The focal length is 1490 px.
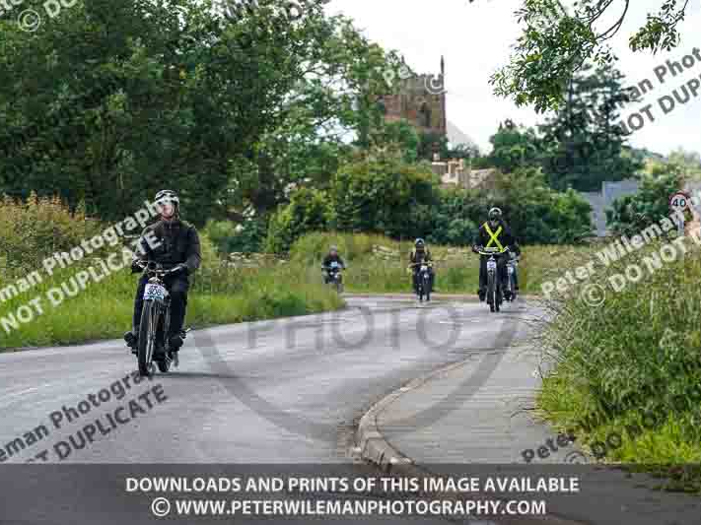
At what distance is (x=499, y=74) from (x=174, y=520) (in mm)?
7816

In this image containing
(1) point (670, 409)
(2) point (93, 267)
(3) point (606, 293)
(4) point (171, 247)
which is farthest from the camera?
(2) point (93, 267)

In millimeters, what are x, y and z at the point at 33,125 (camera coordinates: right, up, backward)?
(-7663, 3308, -36075)

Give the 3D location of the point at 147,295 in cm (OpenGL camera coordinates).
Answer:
(-220, -35, -1618)

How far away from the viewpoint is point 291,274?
4038cm

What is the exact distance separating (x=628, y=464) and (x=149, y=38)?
1180 inches

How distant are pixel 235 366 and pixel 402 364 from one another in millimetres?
2229

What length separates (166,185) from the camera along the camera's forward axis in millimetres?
38758

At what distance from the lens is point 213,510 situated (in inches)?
335

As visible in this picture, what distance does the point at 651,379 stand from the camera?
33.1 feet

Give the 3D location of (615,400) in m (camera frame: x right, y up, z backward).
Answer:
(1.88, -0.98, -10.58)

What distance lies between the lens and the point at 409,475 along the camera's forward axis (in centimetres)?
960

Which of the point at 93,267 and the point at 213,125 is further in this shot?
the point at 213,125

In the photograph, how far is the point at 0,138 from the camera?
36.4 metres

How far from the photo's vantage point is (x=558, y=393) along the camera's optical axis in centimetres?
1240

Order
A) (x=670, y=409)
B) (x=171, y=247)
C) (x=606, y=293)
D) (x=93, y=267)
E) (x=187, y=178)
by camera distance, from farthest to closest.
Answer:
(x=187, y=178) > (x=93, y=267) > (x=171, y=247) > (x=606, y=293) > (x=670, y=409)

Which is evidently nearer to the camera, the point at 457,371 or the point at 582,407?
the point at 582,407

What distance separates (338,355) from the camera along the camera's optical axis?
21.2 meters

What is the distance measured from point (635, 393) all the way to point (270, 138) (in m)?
59.7

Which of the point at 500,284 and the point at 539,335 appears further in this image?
the point at 500,284

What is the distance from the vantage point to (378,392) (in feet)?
51.7

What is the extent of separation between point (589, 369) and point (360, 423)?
205cm

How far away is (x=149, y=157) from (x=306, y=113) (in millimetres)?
32984
